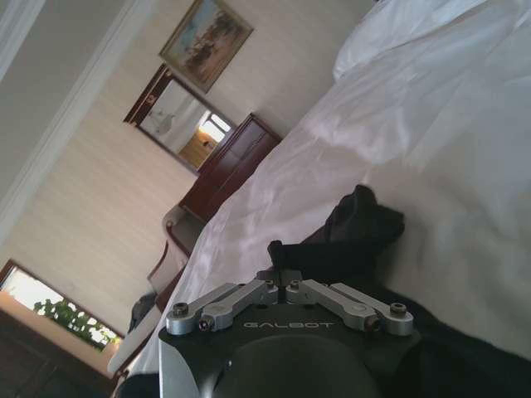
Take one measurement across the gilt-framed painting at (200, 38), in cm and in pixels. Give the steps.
Real size ≈ 61.1 cm
Opposite edges: (179, 23), (230, 59)
Size in pixels = sqrt((230 - 179)^2 + (59 - 23)^2) = 62 px
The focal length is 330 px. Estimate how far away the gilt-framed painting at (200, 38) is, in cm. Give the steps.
Distance = focal length * real size / size in pixels = 330 * 61.1 / 62 = 325.2 cm
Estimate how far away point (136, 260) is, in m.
3.960
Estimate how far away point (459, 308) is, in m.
0.182
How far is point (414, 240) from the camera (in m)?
0.249
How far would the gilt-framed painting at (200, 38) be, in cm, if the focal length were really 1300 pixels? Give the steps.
Distance = focal length * real size / size in pixels = 1300 * 61.1 / 62 = 1281.1 cm
